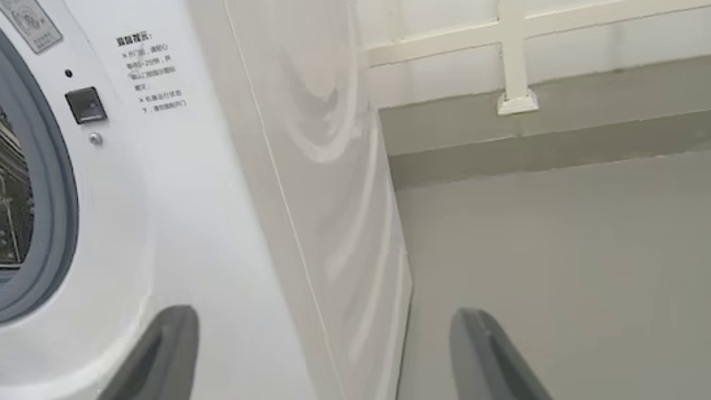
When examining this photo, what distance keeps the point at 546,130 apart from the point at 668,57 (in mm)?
294

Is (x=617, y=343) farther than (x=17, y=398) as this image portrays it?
Yes

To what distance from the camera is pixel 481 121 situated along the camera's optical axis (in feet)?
3.703

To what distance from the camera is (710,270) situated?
79.0 centimetres

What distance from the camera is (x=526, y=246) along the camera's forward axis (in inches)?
35.90

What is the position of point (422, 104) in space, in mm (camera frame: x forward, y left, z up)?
(1227, -123, 176)

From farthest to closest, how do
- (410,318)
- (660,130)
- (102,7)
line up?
(660,130) > (410,318) > (102,7)

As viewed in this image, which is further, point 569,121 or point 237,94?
point 569,121

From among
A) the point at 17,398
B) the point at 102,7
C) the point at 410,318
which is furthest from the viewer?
the point at 410,318

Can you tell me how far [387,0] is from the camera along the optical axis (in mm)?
1103

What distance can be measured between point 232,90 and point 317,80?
0.166 m

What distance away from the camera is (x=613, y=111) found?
3.538ft

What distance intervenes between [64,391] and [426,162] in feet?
2.407

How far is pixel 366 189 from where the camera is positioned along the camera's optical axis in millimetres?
656

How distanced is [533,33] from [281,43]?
732 mm

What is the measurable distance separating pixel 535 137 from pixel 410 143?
0.668ft

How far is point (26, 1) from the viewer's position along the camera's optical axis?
1.154 feet

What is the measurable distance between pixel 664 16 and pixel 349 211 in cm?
82.5

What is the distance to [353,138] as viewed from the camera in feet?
2.070

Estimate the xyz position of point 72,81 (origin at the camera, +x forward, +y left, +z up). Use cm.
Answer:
(37.4, 17.1, 7.1)

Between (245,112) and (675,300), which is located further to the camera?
(675,300)

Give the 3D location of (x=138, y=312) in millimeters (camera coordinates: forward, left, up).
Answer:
(449, 157, -82)

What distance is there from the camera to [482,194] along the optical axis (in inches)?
42.07
